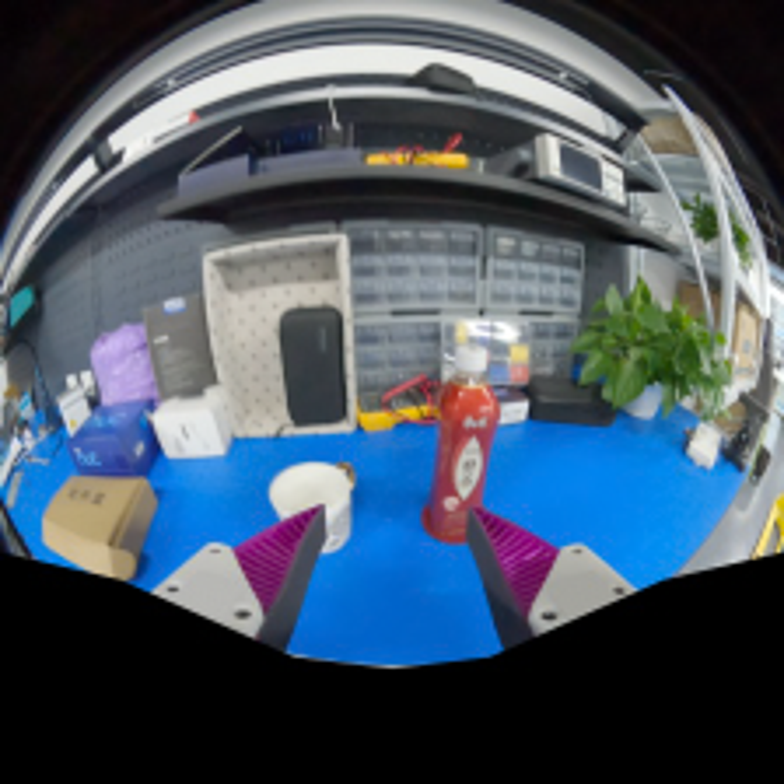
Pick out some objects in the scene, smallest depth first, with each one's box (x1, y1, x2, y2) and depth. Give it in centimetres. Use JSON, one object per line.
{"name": "red bottle", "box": [424, 346, 500, 542], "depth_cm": 26.3}
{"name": "white cup", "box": [270, 462, 357, 553], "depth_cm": 34.0}
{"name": "white box", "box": [150, 385, 234, 458], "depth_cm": 45.6}
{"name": "dark gray box", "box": [144, 294, 217, 399], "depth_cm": 46.7}
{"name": "black rectangular case", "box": [280, 308, 346, 427], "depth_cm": 48.6}
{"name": "beige fabric storage bin", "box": [203, 234, 357, 438], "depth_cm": 50.2}
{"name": "black rectangular case", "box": [528, 378, 616, 427], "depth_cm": 54.1}

